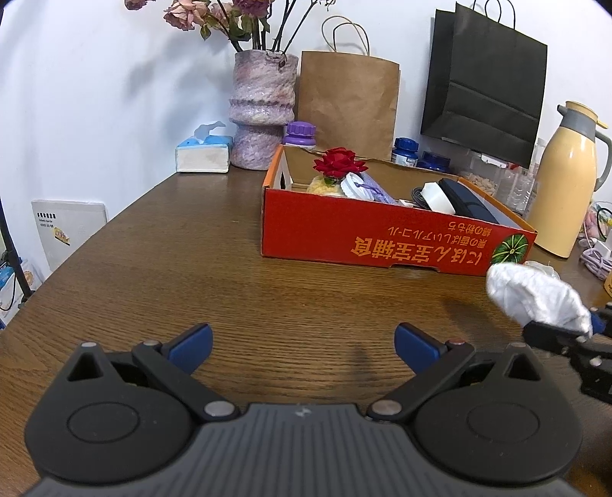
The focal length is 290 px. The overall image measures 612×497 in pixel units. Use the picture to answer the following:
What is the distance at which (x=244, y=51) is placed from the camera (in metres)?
0.411

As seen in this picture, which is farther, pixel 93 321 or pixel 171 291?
pixel 171 291

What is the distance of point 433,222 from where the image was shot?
0.252 meters

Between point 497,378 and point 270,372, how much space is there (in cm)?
13.3

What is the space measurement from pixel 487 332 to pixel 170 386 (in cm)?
25.1

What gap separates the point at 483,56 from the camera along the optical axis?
0.387 meters

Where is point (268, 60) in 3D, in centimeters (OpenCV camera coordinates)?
(-6.2, -34.4, 41.6)

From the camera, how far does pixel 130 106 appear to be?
559 mm

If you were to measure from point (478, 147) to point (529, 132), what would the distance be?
0.154m

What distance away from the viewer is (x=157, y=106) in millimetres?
566

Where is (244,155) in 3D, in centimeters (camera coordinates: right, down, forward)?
(-11.5, -19.5, 52.4)

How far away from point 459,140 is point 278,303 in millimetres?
498

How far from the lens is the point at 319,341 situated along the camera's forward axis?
19.2cm

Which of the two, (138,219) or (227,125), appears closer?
(138,219)

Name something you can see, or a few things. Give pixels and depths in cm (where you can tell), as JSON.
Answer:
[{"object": "white wad", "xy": [532, 294], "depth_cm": 15.1}, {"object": "red box", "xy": [383, 237], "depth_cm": 26.1}, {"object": "cup", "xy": [541, 267]}]

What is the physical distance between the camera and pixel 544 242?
40.5 cm

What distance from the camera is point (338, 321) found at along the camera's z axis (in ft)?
0.693

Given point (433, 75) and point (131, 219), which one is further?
point (433, 75)
